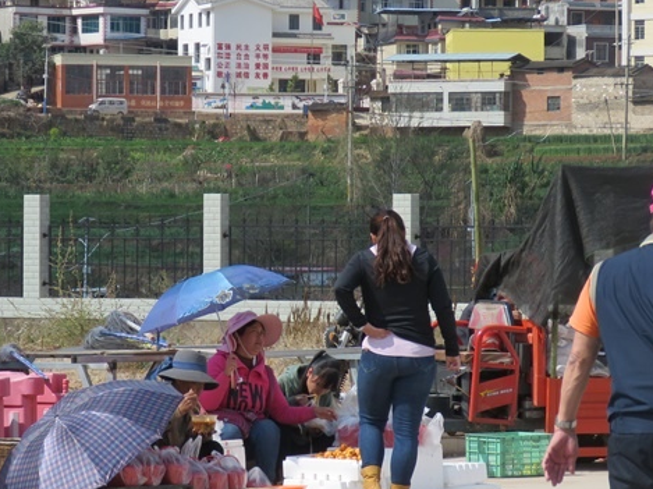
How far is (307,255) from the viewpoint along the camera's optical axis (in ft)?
93.0

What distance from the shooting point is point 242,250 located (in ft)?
89.8

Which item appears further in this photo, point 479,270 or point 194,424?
point 479,270

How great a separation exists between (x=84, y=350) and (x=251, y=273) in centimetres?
149

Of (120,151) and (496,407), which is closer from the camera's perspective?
(496,407)

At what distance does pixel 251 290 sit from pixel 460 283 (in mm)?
10807

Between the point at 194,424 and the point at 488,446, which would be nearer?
the point at 194,424

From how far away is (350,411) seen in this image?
13.0m

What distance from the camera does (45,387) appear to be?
11.8 metres

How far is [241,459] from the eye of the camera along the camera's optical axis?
38.2 ft

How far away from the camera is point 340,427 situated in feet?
41.2

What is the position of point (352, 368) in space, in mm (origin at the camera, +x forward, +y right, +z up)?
(17726, 247, -1155)

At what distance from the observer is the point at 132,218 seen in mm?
48920

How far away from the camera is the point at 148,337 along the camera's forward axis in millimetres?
16766

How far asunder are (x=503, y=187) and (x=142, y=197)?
11423 mm

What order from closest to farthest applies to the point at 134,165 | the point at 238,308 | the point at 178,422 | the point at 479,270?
the point at 178,422
the point at 479,270
the point at 238,308
the point at 134,165

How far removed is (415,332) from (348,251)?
1711 cm

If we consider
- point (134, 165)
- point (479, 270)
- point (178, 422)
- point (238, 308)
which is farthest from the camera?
point (134, 165)

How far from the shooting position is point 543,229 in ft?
49.6

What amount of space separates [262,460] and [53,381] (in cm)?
150

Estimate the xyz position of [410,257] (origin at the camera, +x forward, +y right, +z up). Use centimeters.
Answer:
(1083, 47, -7)

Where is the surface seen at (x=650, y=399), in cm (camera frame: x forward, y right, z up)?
(573, 97, -46)

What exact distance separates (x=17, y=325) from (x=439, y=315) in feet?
48.9
